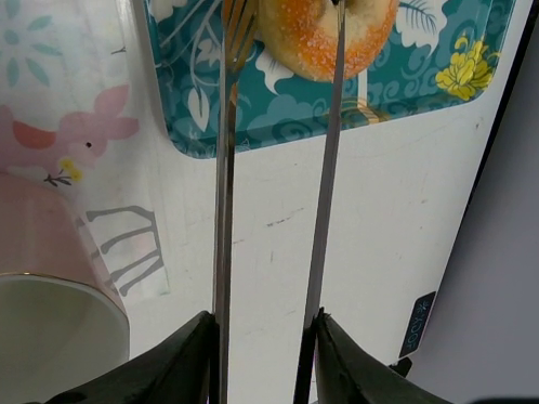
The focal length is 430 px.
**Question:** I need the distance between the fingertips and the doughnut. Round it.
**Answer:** 15 centimeters

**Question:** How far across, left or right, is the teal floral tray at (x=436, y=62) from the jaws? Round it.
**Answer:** Right 12 centimeters

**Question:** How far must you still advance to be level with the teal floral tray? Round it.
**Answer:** 23 centimeters

